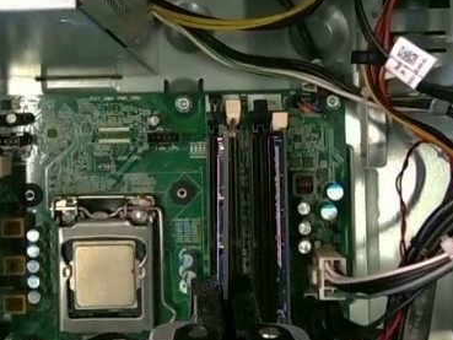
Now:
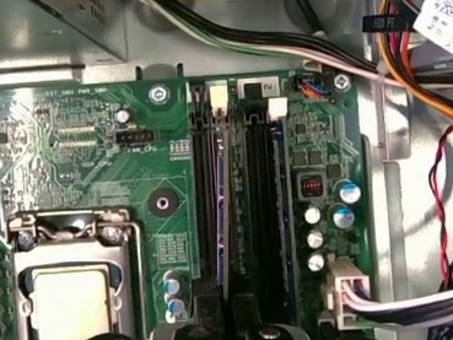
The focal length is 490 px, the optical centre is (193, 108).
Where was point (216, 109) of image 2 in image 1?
[230, 119]
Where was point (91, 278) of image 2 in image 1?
[121, 250]
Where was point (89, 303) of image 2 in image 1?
[118, 271]
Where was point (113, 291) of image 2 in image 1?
[138, 262]
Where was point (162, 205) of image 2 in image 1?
[181, 194]
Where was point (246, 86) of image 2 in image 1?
[255, 101]
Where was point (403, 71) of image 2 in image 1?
[381, 96]
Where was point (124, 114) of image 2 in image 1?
[156, 119]
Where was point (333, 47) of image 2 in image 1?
[327, 73]
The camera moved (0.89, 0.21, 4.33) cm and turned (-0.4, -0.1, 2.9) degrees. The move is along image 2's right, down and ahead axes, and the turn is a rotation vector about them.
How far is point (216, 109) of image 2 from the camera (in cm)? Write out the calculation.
In image 1: (230, 119)
Lens distortion: small
With the camera's turn undone = (230, 119) rotated by (0.4, 0.1, -2.9) degrees = (231, 114)
Shift in x = 231 − 216 = 15 px
Pixels from centre = 231 − 193 = 38 px
Depth = (focal length × move right − pixels from centre × move ahead) ÷ shift = (490 × 0.89 − 38 × 4.33) ÷ 15 = (436.1 − 164.54) ÷ 15 = 271.56 ÷ 15 = 18.1 cm
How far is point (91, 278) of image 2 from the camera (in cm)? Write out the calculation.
In image 1: (121, 250)
Lens distortion: small
With the camera's turn undone = (121, 250) rotated by (0.4, 0.1, -2.9) degrees = (129, 250)
Shift in x = 129 − 91 = 38 px
Pixels from centre = 129 − 193 = -64 px
Depth = (focal length × move right − pixels from centre × move ahead) ÷ shift = (490 × 0.89 − (-64) × 4.33) ÷ 38 = (436.1 − (-277.12)) ÷ 38 = 713.22 ÷ 38 = 18.8 cm
